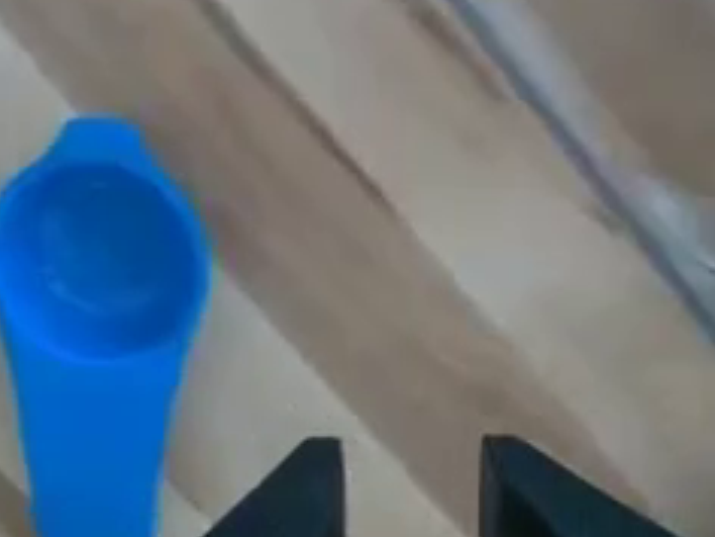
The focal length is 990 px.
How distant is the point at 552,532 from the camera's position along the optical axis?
8.0cm

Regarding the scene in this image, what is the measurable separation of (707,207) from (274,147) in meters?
0.108

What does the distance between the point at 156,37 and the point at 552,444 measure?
0.147m

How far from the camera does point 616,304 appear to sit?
25.3cm

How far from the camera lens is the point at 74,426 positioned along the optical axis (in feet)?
0.798

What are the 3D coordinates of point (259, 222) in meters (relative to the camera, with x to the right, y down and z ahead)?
(-0.025, -0.011, 0.252)

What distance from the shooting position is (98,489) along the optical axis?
25.1cm

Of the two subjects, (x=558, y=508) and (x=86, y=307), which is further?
(x=86, y=307)

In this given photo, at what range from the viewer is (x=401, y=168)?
247 millimetres

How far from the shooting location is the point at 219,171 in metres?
0.249

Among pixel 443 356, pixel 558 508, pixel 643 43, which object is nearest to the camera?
pixel 558 508

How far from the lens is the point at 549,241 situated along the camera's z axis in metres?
0.250

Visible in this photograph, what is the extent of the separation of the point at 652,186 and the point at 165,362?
127 millimetres

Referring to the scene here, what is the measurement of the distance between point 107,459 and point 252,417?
0.134 feet

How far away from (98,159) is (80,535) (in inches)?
4.07

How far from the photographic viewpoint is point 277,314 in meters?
0.258

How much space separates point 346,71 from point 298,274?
0.053m

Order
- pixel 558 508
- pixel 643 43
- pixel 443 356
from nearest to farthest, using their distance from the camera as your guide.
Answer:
pixel 558 508
pixel 643 43
pixel 443 356

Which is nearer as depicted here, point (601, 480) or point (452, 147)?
point (452, 147)

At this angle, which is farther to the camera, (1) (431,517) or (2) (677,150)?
(1) (431,517)

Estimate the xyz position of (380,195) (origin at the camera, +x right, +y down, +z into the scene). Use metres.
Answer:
(0.006, -0.018, 0.249)

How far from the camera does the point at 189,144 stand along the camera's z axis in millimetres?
248

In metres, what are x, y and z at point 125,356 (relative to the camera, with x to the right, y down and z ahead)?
(-0.056, 0.021, 0.236)
